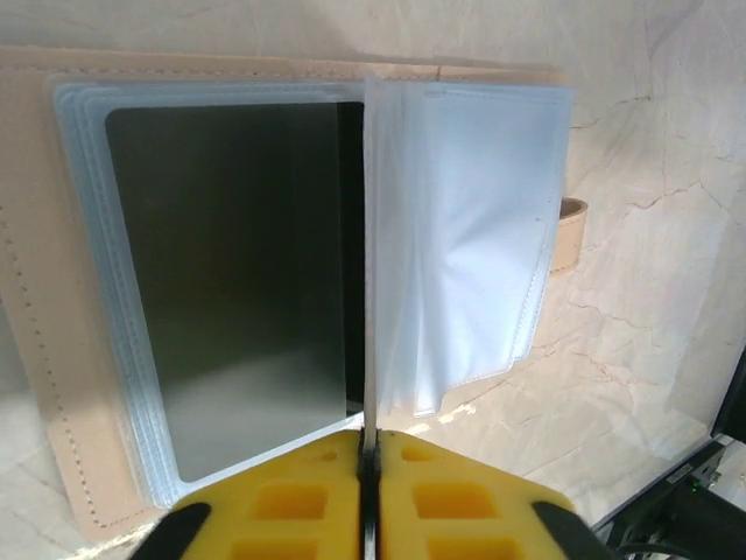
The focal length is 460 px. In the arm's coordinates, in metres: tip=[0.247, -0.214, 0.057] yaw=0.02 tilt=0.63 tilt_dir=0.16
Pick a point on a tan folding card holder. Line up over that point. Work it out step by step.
Tan folding card holder: pixel (35, 292)
Where the gripper would land: (282, 370)
Offset right in the picture ≈ -0.047 m
Offset up in the picture ≈ 0.033 m
Picture right, in the arm's axes = (cos(yaw), sin(yaw)) = (cos(0.02), sin(0.02)) = (1.000, 0.020)
Picture up, in the arm's axes = (-sin(yaw), cos(yaw)) = (-0.020, 1.000)
Move = offset right · picture right + offset up · picture up = -0.047 · (1.000, 0.020) + 0.033 · (-0.020, 1.000) = (-0.048, 0.032) m
New position = tip + move = (0.247, -0.214) + (-0.048, 0.032) = (0.199, -0.182) m
Distance to move = √((-0.048)² + 0.032²) = 0.058 m
Lined up before the move (within 0.02 m)? 0.058 ≥ 0.02, so no
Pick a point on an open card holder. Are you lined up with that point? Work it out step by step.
Open card holder: pixel (466, 233)
Where the gripper would land: (282, 370)
Offset right in the picture ≈ 0.057 m
Offset up in the picture ≈ 0.030 m
Picture right, in the arm's axes = (cos(yaw), sin(yaw)) = (cos(0.02), sin(0.02)) = (1.000, 0.020)
Picture up, in the arm's axes = (-sin(yaw), cos(yaw)) = (-0.020, 1.000)
Move = offset right · picture right + offset up · picture up = 0.057 · (1.000, 0.020) + 0.030 · (-0.020, 1.000) = (0.056, 0.031) m
New position = tip + move = (0.247, -0.214) + (0.056, 0.031) = (0.303, -0.183) m
Distance to move = √(0.056² + 0.031²) = 0.064 m
Lined up (within 0.02 m)? 0.064 ≥ 0.02, so no
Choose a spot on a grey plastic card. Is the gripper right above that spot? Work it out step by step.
Grey plastic card: pixel (232, 292)
Where the gripper would land: (282, 370)
Offset right in the picture ≈ -0.010 m
Offset up in the picture ≈ 0.025 m
Picture right, in the arm's axes = (cos(yaw), sin(yaw)) = (cos(0.02), sin(0.02)) = (1.000, 0.020)
Picture up, in the arm's axes = (-sin(yaw), cos(yaw)) = (-0.020, 1.000)
Move = offset right · picture right + offset up · picture up = -0.010 · (1.000, 0.020) + 0.025 · (-0.020, 1.000) = (-0.011, 0.025) m
New position = tip + move = (0.247, -0.214) + (-0.011, 0.025) = (0.236, -0.189) m
Distance to move = √((-0.011)² + 0.025²) = 0.027 m
Lined up (within 0.02 m)? 0.027 ≥ 0.02, so no
